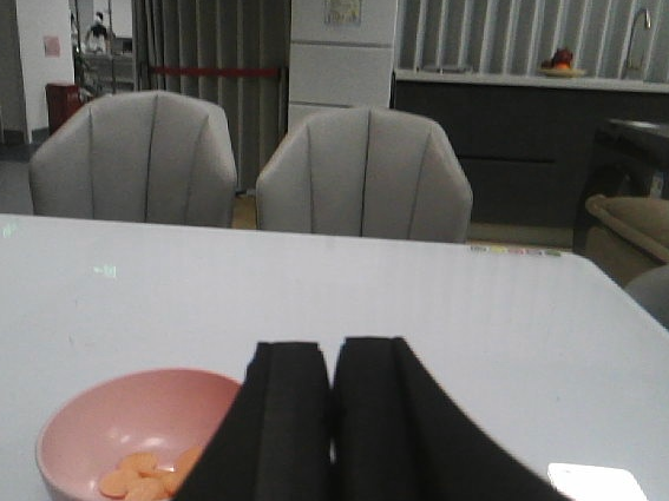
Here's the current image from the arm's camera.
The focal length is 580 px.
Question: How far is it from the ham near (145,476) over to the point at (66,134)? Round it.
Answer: 44 in

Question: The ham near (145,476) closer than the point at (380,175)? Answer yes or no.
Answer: Yes

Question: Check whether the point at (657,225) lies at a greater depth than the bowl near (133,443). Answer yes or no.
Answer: Yes

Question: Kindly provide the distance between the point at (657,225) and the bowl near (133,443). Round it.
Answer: 50 in

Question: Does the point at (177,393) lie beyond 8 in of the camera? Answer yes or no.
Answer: Yes

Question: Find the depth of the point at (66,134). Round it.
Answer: 51 in

